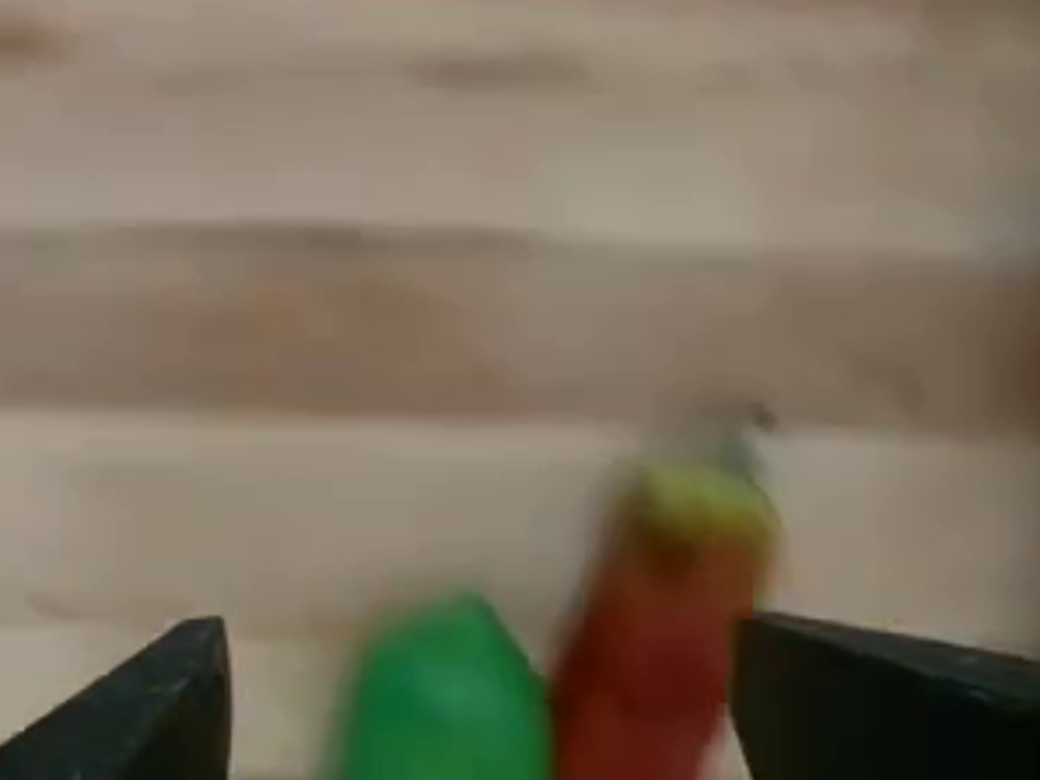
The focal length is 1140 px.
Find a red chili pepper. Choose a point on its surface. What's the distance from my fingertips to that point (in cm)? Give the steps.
Where the fingertips would meet: pixel (493, 662), depth: about 10.9 cm
Red chili pepper: pixel (646, 669), depth: about 24.6 cm
Forward = object depth - fingertip depth = 24.6 - 10.9 = 13.7 cm
Right of the fingertips: about 4.6 cm
Down from the fingertips: about 2.5 cm
Straight-line distance = sqrt(forward^2 + right^2 + down^2) = sqrt(13.7^2 + 4.6^2 + 2.5^2) = 14.7 cm
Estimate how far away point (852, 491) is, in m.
0.259
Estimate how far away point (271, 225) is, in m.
0.242
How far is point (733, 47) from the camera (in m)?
0.241
